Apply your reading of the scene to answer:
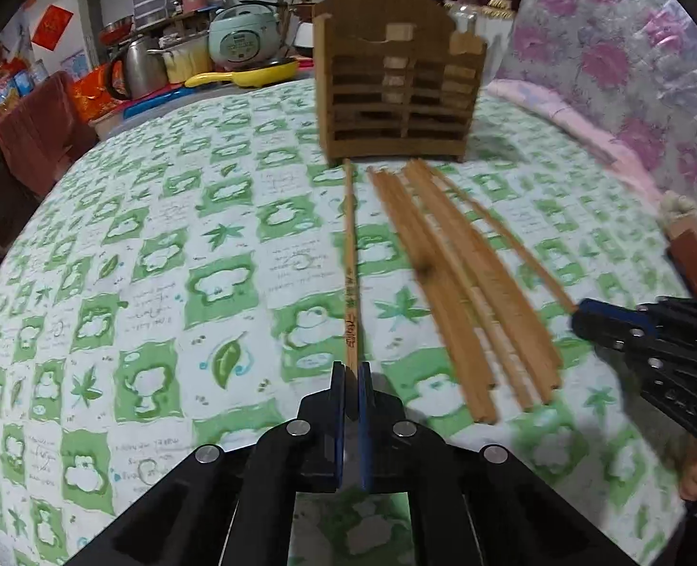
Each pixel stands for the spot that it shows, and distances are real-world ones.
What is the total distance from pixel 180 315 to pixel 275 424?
3.24 inches

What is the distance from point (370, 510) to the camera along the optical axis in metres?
0.089

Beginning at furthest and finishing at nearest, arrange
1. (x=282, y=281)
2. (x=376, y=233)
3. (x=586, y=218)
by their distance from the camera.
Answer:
(x=586, y=218) > (x=376, y=233) > (x=282, y=281)

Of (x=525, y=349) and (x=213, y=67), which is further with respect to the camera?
(x=213, y=67)

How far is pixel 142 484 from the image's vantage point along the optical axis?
0.083 metres

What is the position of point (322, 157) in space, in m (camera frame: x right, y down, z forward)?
(-0.025, -0.119, 0.259)

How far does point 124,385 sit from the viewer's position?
0.114 m

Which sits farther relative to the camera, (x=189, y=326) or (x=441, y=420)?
(x=189, y=326)

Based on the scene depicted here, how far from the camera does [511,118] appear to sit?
405 mm

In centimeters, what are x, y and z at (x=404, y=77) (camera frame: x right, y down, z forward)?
(4.5, -17.1, 19.6)

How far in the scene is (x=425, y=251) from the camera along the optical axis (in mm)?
175

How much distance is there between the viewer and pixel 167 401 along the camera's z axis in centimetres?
11.2

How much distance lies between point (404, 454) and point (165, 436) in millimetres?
106

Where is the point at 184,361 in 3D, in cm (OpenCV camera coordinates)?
(-8.2, 3.8, 12.7)

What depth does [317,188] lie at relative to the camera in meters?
0.222

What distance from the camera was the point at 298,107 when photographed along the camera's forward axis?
36.4 centimetres

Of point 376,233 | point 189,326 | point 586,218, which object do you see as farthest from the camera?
point 586,218

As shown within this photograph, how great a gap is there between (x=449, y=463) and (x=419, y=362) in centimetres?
7.1

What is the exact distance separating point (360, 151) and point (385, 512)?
0.850ft

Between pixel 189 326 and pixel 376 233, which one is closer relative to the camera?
pixel 189 326

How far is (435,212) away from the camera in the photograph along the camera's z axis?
0.667 feet

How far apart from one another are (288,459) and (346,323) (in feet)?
0.278

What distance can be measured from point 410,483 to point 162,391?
0.119 m
